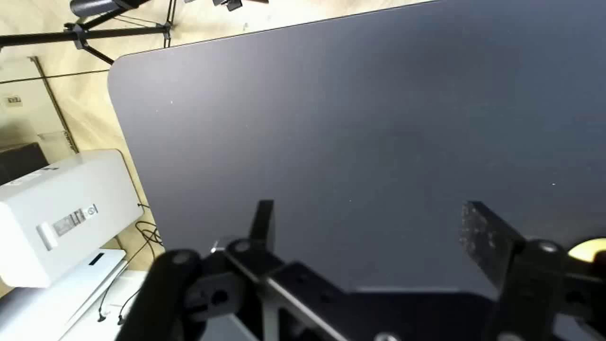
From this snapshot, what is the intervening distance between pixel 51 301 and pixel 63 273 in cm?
41.2

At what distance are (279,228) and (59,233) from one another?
1392 mm

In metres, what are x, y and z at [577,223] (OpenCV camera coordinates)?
(0.324, 0.060, 0.413)

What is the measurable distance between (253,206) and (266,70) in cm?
20.4

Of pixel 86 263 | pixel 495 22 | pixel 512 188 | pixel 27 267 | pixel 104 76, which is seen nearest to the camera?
pixel 495 22

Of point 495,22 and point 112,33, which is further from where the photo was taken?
point 112,33

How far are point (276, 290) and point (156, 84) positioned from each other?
464mm

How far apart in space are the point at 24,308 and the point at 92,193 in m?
0.70

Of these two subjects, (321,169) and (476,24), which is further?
(321,169)

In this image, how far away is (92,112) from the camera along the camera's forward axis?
5.630 ft

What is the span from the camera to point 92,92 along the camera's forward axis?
1670 millimetres

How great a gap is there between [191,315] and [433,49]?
1.204 feet

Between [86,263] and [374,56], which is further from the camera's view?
[86,263]

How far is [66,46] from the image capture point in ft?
5.25

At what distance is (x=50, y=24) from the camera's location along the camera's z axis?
5.154 feet

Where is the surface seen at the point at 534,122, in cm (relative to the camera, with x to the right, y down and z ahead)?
(25.1, -5.5, 38.1)

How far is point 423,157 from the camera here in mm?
428

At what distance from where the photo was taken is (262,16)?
1.31 metres

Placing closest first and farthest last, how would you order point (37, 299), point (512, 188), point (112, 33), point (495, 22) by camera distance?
point (495, 22) < point (512, 188) < point (112, 33) < point (37, 299)

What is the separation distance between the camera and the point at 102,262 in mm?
2011

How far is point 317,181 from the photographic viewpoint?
0.48 metres

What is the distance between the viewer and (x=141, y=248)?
2.02 metres

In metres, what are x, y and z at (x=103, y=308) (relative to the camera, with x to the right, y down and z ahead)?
(-1.048, 0.708, 1.814)
